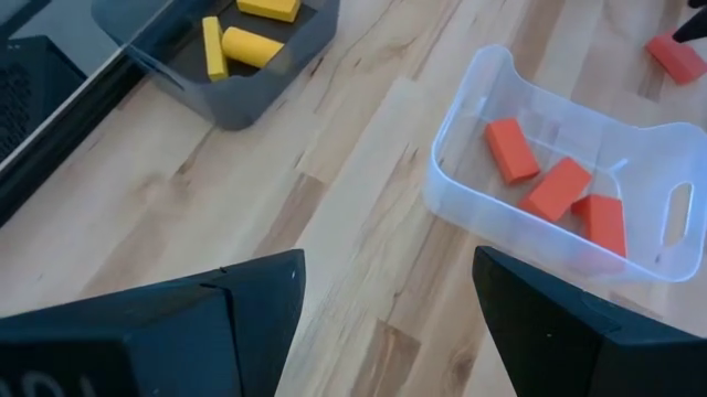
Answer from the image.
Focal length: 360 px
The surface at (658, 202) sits 0.302 m from the camera.
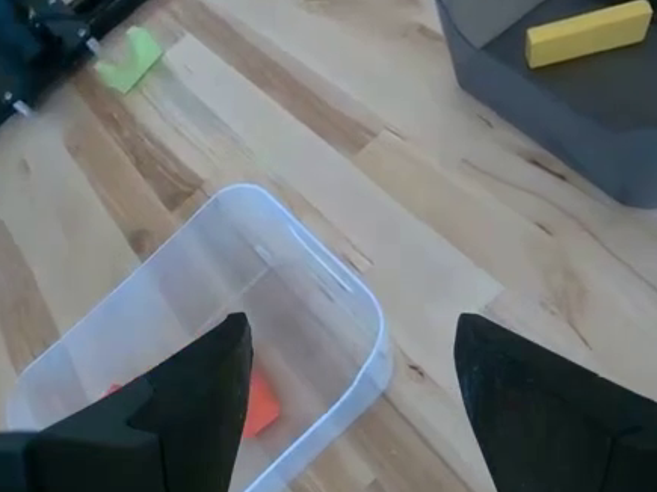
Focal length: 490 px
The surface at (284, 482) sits 0.280 m from the camera.
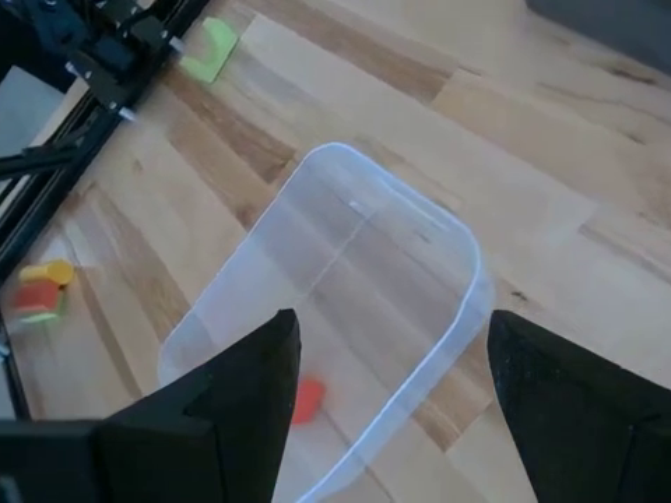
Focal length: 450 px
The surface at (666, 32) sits 0.237 m from the camera.
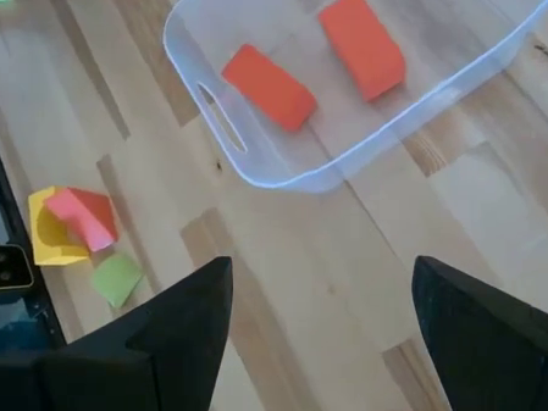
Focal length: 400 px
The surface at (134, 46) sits 0.363 m from the camera.
